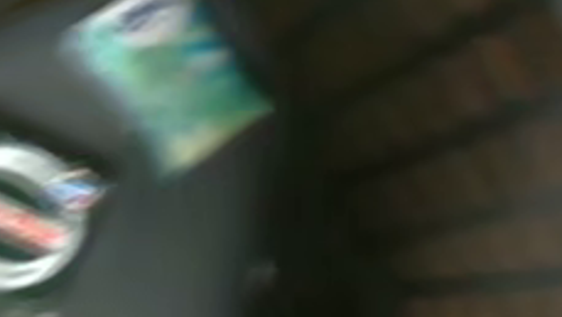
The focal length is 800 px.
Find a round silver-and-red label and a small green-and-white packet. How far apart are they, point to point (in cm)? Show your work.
Round silver-and-red label: at (11, 219), depth ≈ 34.2 cm
Small green-and-white packet: at (163, 70), depth ≈ 37.2 cm
Difference in the image plane ≈ 9.2 cm
Depth difference = 37.2 − 34.2 = 3.0 cm
Total distance = √(difference in the image plane² + depth difference²) = √(9.2² + 3.0²) = 9.7 cm
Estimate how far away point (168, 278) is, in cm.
37.9
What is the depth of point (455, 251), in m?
0.330
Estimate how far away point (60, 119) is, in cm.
35.8
